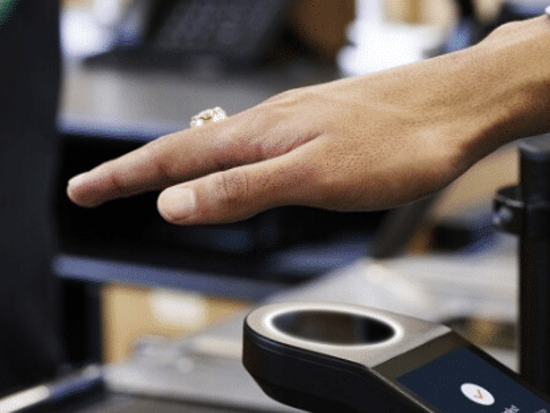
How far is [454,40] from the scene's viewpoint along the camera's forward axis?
1.91m

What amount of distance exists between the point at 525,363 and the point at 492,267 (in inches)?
39.5

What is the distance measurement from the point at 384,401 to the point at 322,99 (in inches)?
6.3

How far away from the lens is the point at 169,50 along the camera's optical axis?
3.83 metres

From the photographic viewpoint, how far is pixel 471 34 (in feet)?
6.05

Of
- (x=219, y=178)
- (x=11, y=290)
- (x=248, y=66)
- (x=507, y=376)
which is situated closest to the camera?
(x=219, y=178)

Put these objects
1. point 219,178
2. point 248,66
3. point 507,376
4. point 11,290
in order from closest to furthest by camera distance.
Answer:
1. point 219,178
2. point 507,376
3. point 11,290
4. point 248,66

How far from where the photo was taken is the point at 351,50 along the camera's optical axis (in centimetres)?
370

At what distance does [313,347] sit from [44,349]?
1.11m

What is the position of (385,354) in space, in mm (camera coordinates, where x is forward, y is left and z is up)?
(814, -57, -76)

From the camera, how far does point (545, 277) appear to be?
99 cm

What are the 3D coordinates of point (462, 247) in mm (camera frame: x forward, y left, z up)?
(2175, -257, -56)

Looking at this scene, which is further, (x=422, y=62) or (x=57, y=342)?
(x=57, y=342)

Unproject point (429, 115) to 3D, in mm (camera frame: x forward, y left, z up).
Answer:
(753, -73, 43)

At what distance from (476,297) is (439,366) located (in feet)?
3.47

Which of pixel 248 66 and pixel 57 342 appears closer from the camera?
pixel 57 342

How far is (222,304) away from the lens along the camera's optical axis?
9.88ft

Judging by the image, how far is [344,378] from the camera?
0.80 meters

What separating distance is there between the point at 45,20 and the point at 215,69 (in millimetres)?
1827

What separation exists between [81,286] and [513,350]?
1699mm

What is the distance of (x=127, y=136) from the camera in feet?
10.1

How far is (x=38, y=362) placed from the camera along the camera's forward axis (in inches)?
73.2

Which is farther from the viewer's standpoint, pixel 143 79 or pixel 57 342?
pixel 143 79
